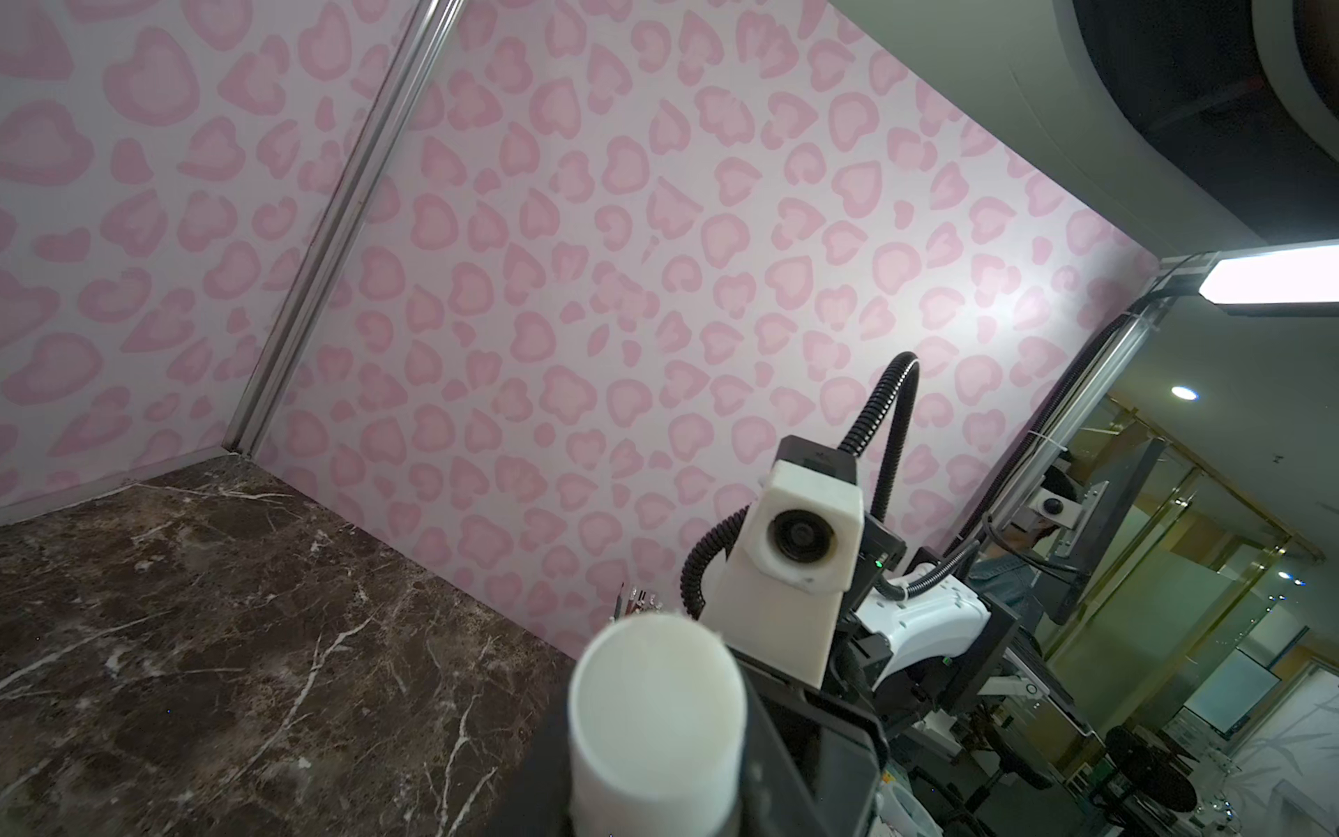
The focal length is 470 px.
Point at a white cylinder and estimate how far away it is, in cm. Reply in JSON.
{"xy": [657, 707], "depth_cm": 6.1}
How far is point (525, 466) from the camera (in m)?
0.738
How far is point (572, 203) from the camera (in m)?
0.669
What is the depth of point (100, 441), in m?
0.511
